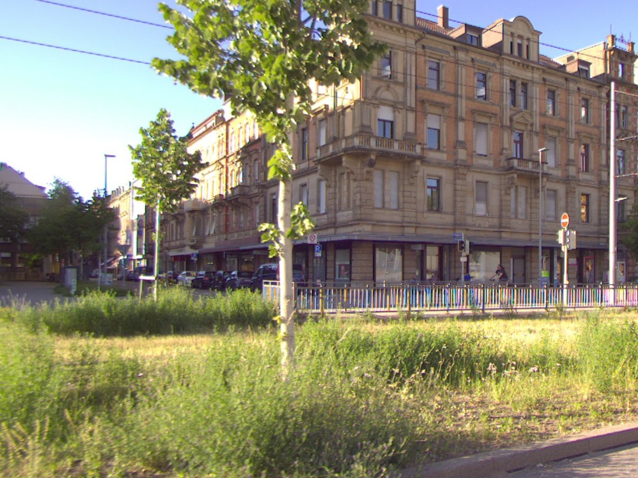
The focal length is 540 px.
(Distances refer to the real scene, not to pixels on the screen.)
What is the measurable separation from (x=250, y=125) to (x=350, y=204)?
28.7 meters

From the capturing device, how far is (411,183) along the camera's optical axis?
3438 cm

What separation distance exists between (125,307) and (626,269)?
141 feet

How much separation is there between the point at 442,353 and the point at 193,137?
60966 mm

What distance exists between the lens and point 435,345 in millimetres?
7151

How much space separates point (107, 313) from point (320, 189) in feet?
86.0

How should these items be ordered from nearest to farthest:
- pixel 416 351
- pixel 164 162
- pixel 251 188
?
pixel 416 351 → pixel 164 162 → pixel 251 188

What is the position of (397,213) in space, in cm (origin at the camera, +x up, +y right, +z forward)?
(159, 501, 3416)

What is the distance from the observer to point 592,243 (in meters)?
39.2

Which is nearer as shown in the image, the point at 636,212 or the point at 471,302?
the point at 471,302

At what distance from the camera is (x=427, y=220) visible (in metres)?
34.9

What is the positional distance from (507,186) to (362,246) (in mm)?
12653

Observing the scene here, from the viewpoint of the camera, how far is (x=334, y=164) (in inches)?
1408

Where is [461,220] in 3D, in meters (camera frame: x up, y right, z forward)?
(1.23, 9.65, 35.88)

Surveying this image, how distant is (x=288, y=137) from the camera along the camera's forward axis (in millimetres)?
4777

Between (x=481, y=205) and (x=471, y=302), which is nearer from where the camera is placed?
(x=471, y=302)

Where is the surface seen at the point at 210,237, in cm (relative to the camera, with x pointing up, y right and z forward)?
(13, -1127, 5961)

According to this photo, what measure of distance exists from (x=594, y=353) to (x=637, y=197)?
36.9 m

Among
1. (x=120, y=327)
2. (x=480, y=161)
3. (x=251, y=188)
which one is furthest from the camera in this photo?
(x=251, y=188)

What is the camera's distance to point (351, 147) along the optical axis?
32.0 m

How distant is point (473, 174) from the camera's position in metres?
36.8

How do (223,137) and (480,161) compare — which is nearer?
(480,161)

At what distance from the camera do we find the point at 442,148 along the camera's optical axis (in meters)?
35.6
